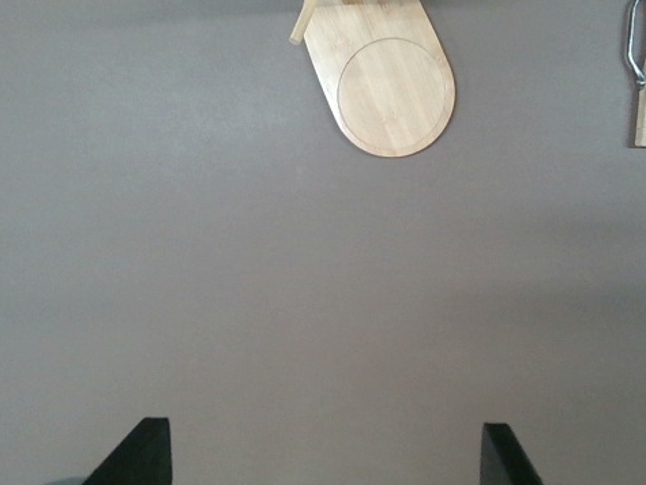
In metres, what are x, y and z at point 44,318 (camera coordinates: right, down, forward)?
(-0.354, 0.097, 0.693)

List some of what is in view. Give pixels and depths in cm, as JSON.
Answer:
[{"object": "rack", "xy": [390, 89], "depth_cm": 57.9}]

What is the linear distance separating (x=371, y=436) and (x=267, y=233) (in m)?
0.28

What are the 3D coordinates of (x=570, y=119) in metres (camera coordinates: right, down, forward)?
(0.273, -0.136, 0.567)

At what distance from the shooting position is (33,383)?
0.71 metres

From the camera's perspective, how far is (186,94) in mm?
623

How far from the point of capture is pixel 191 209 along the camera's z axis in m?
0.64

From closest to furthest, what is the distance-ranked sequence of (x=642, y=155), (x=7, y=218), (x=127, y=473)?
(x=127, y=473) → (x=642, y=155) → (x=7, y=218)

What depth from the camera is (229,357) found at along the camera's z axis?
667 mm

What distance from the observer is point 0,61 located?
2.125 ft

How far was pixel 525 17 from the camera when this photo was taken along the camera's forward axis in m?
0.56

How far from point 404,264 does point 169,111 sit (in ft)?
1.07

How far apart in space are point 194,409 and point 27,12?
1.680 feet

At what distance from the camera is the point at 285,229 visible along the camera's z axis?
63.1cm

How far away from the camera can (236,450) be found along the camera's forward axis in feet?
2.25

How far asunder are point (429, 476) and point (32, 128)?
648 millimetres

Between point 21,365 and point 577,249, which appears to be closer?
point 577,249

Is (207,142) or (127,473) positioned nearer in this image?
(127,473)
